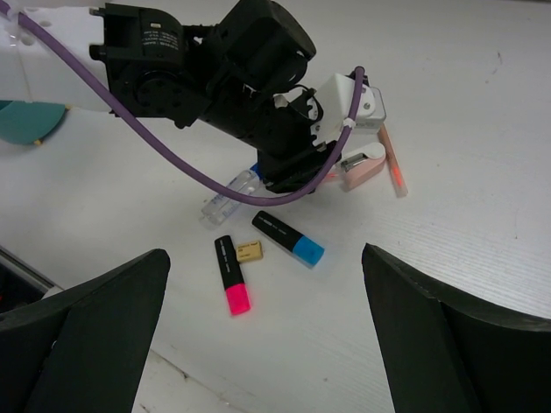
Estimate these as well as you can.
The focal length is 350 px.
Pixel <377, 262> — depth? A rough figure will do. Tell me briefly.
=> The distance from the camera to pixel <377, 262> is 13 cm.
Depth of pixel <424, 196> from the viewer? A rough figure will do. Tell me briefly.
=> From where the picture was taken, pixel <424, 196> is about 43 cm away.
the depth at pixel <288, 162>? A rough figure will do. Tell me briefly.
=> Looking through the camera, pixel <288, 162> is about 36 cm away.
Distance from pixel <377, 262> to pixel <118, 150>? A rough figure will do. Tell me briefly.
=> The distance separating pixel <118, 150> and pixel <377, 262> is roughly 57 cm.
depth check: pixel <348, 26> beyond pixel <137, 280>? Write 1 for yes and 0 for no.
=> 1
